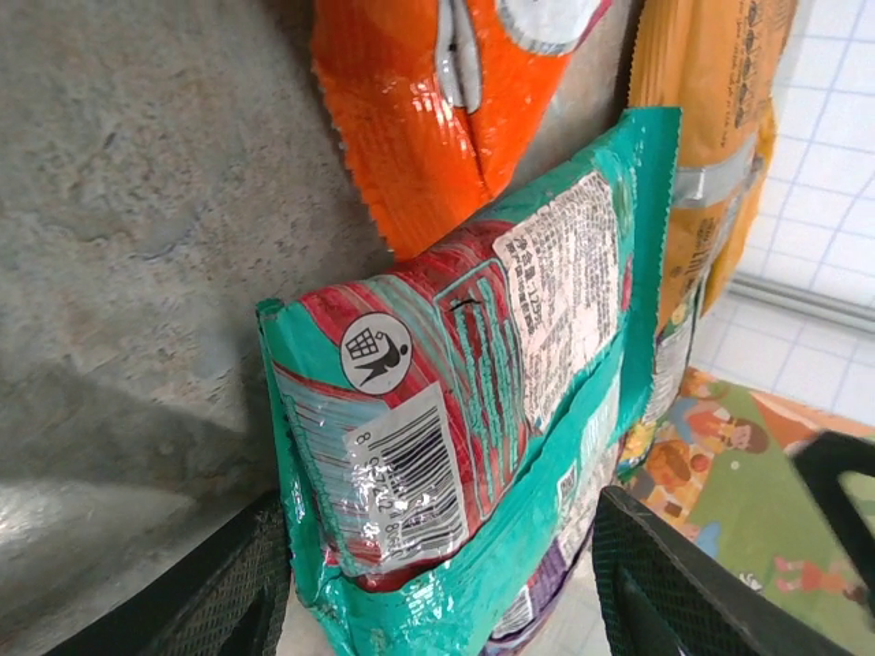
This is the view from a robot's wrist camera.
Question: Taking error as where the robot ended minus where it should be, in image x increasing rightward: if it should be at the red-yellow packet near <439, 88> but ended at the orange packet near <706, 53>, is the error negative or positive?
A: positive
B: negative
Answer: A

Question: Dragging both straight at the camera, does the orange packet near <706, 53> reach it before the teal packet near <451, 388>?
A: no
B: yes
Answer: A

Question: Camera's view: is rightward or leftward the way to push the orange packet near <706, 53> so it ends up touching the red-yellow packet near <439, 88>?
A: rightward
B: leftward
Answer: B

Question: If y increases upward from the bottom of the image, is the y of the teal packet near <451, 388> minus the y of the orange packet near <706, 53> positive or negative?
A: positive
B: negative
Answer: B

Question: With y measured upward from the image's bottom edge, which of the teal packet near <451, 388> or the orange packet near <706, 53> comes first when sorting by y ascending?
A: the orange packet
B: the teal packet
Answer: B

